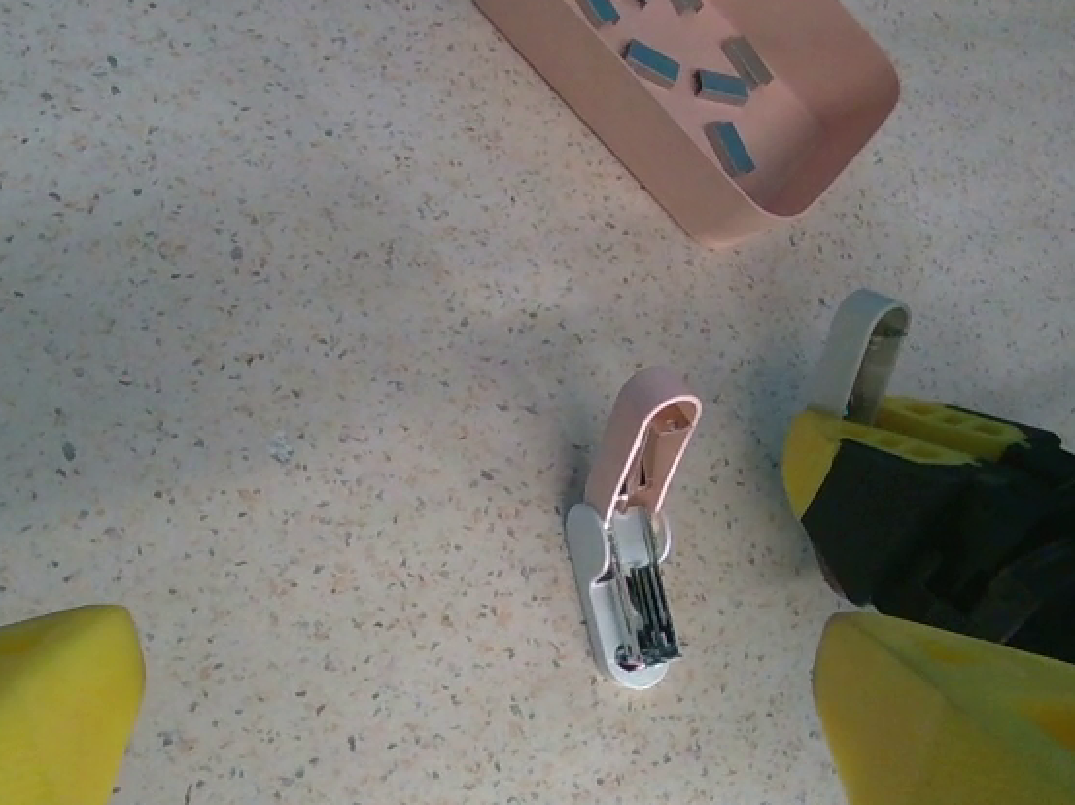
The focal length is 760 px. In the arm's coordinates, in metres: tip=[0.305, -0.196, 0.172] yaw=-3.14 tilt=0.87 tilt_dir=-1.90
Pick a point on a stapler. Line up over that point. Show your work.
Stapler: pixel (864, 352)
Where the gripper would land: (294, 641)
Error right in the image ≈ 0.181 m
Error up in the image ≈ 0.098 m
Image right, in the arm's axes = (cos(yaw), sin(yaw)) = (cos(-3.14), sin(-3.14)) = (-1.000, -0.002)
Image up, in the arm's axes = (-sin(yaw), cos(yaw)) = (0.002, -1.000)
Move = error right × image right + error up × image up = 0.181 × (-1.000, -0.002) + 0.098 × (0.002, -1.000) = (-0.181, -0.098) m
Target = tip + move = (0.305, -0.196) + (-0.181, -0.098) = (0.124, -0.294) m
Distance to move = √((-0.181)² + (-0.098)²) = 0.206 m
Already lined up (within 0.02 m)? 0.206 ≥ 0.02, so no
